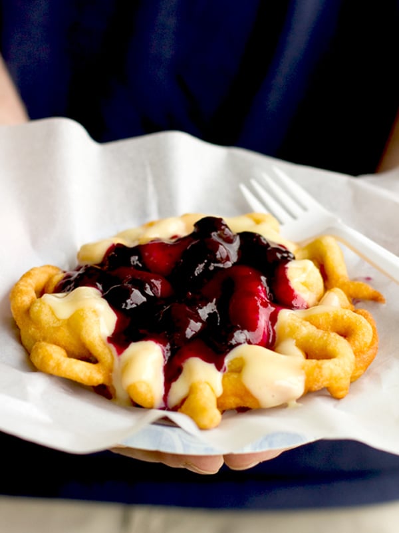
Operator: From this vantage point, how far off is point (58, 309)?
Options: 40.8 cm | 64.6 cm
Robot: 40.8 cm
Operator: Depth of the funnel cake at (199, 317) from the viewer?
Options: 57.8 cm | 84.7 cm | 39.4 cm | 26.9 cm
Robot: 39.4 cm
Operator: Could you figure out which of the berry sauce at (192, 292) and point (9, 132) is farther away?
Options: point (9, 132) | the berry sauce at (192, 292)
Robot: point (9, 132)
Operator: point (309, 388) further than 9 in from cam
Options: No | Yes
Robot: Yes
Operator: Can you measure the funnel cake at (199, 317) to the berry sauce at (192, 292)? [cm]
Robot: 1.8 cm
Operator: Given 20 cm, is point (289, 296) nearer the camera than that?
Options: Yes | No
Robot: No
